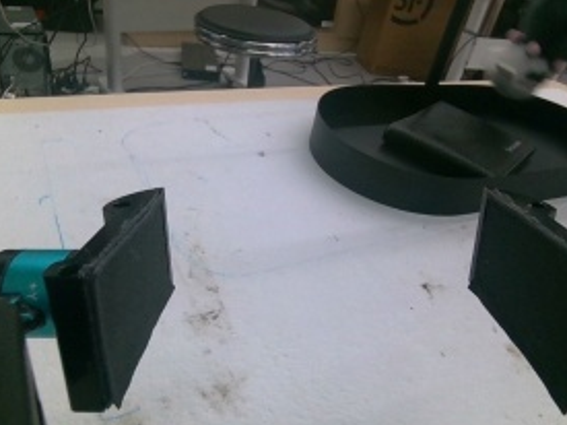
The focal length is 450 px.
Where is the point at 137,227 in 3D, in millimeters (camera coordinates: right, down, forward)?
(-27, 3, 82)

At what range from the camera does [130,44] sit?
91.60 inches

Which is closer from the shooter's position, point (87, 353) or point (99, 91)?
point (87, 353)

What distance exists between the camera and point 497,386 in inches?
7.85

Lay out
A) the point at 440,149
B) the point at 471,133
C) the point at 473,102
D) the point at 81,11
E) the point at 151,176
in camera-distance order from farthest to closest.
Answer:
the point at 81,11, the point at 473,102, the point at 471,133, the point at 440,149, the point at 151,176

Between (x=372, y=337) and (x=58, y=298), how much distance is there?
17.0 cm

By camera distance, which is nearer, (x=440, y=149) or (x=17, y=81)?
(x=440, y=149)

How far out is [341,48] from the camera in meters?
2.84

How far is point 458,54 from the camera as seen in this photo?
221.4 centimetres

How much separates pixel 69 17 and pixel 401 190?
237.2cm

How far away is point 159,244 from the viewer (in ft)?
0.31

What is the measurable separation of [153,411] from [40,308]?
4.36 inches

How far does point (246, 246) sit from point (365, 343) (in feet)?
0.28

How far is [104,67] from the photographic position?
190.7cm

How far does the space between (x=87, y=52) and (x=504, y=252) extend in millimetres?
2173

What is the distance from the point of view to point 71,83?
175.6 cm

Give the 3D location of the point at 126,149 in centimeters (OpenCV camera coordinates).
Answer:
(-11.0, -4.4, 31.4)

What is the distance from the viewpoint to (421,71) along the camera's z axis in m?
2.65

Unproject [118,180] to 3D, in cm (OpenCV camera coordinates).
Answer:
(-10.4, -2.0, 28.2)

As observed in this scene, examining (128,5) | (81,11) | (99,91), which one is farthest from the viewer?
(81,11)

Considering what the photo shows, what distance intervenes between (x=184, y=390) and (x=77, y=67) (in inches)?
78.06

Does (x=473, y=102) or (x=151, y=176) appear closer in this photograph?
(x=151, y=176)

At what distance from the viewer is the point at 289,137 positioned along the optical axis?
367 mm
